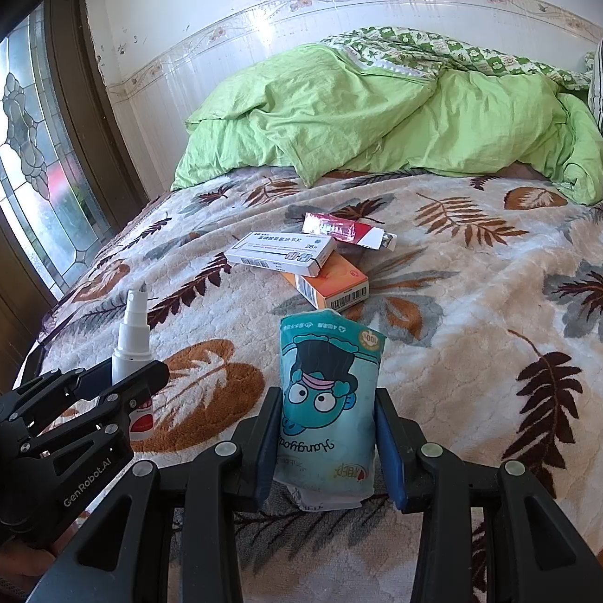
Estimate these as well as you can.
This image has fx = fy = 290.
Does the teal pouch @ <329, 363> measure less than 1.5 centimetres from side to side? Return a boolean.
Answer: False
